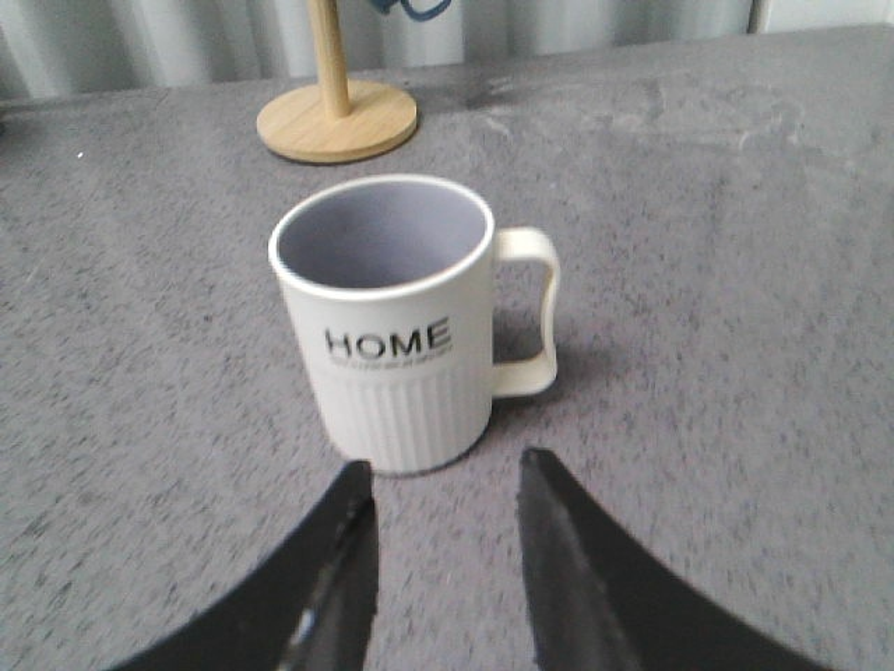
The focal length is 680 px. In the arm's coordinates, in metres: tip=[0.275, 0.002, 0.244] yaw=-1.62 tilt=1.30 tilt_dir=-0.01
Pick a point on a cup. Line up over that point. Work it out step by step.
Cup: at (393, 322)
Spot straight below the gripper: below the picture
Offset right in the picture: about -0.023 m
Offset up in the picture: about 0.100 m
Picture right, in the arm's axes = (cos(yaw), sin(yaw)) = (cos(-1.62), sin(-1.62)) = (-0.049, -0.999)
Picture up, in the arm's axes = (-sin(yaw), cos(yaw)) = (0.999, -0.049)
Move = offset right * picture right + offset up * picture up = -0.023 * (-0.049, -0.999) + 0.100 * (0.999, -0.049) = (0.101, 0.018) m
Goal = tip + move = (0.275, 0.002) + (0.101, 0.018) = (0.376, 0.020) m
Length of the move = sqrt(0.101^2 + 0.018^2) = 0.103 m
Lined up before moving (within 0.02 m)? 0.103 >= 0.02, so no
